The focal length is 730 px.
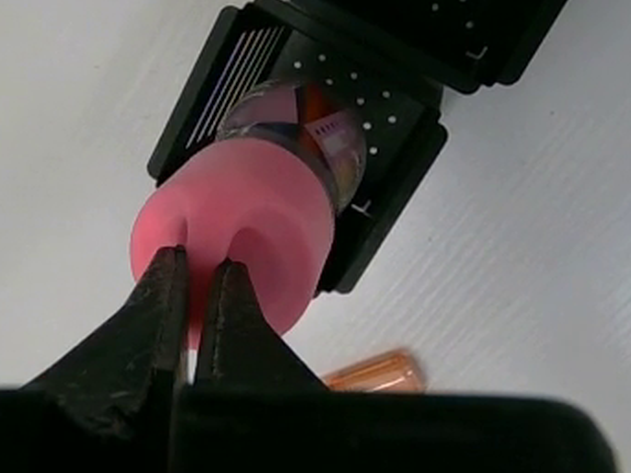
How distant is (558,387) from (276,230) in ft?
0.869

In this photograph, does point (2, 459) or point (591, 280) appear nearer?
point (2, 459)

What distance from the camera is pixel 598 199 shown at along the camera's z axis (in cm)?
33.9

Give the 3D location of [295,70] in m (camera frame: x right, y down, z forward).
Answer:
(-0.010, -0.079, 0.340)

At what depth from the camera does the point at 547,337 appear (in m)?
0.364

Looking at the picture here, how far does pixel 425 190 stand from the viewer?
351mm

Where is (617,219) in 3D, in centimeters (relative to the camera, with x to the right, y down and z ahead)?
(13.4, -0.8, 34.1)

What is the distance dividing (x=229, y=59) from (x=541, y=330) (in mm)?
209

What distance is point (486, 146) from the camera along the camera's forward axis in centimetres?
34.0

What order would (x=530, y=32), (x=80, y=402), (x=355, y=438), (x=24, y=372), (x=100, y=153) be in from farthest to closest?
(x=24, y=372) → (x=100, y=153) → (x=530, y=32) → (x=80, y=402) → (x=355, y=438)

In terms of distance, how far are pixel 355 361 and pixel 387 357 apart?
0.055ft

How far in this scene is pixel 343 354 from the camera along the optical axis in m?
0.386

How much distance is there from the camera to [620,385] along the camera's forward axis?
0.365 m

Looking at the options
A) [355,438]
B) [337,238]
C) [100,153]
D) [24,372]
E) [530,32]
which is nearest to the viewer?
[355,438]

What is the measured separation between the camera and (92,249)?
394 mm

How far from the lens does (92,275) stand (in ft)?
1.311

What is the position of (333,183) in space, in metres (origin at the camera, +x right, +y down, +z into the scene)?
(0.005, -0.015, 0.209)

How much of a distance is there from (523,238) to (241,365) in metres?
0.283

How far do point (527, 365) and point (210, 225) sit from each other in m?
0.264

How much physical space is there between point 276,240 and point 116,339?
0.196 feet

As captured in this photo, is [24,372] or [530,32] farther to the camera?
[24,372]

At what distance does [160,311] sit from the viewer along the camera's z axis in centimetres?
10.8

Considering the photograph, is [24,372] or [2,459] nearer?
[2,459]
